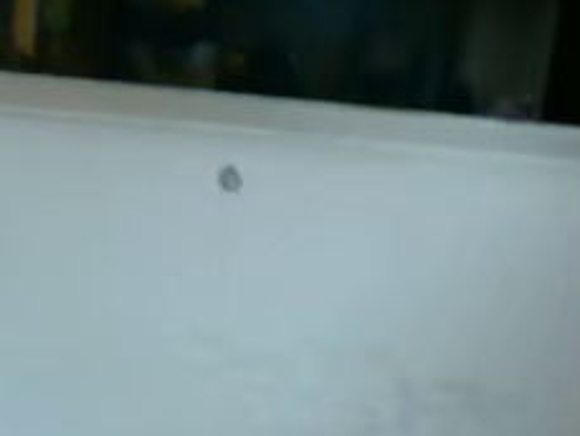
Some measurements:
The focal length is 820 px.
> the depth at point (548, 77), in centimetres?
65.6 cm
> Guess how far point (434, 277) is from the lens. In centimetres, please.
64.4 cm
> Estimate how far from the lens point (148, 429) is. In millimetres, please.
655 mm
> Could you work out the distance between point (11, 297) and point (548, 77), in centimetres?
45.5 cm
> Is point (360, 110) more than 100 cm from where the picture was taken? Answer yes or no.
no
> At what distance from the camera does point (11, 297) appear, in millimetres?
633 mm
